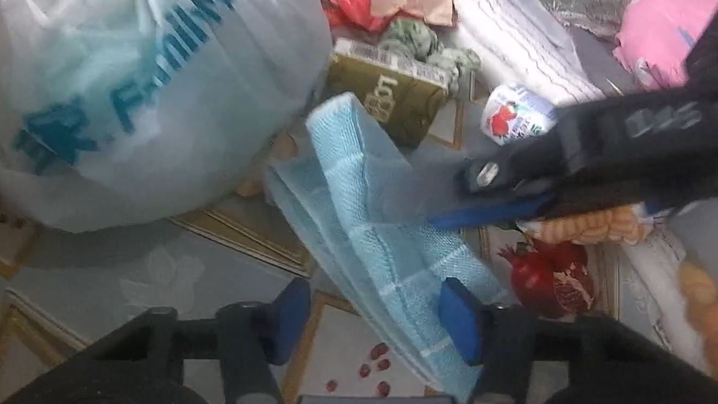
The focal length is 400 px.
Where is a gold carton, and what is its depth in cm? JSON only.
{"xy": [394, 94], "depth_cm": 23.7}
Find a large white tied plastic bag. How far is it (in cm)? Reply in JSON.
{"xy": [141, 67], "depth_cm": 13.3}
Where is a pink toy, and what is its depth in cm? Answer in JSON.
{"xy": [664, 29], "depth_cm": 47.0}
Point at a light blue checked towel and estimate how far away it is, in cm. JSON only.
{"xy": [373, 224], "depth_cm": 14.0}
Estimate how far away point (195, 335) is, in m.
0.084
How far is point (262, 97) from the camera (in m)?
0.184
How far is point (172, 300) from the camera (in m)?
0.157
